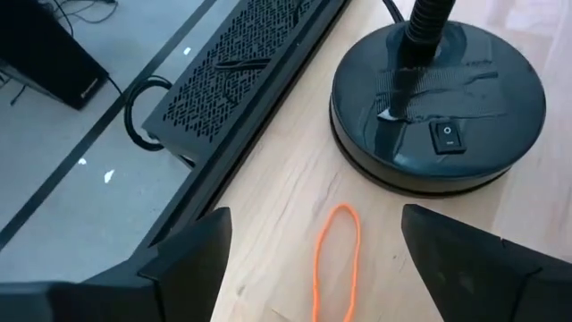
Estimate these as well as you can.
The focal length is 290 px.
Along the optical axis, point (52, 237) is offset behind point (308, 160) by 95 centimetres.
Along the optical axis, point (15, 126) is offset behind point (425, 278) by 135 centimetres.
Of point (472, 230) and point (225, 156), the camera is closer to point (472, 230).
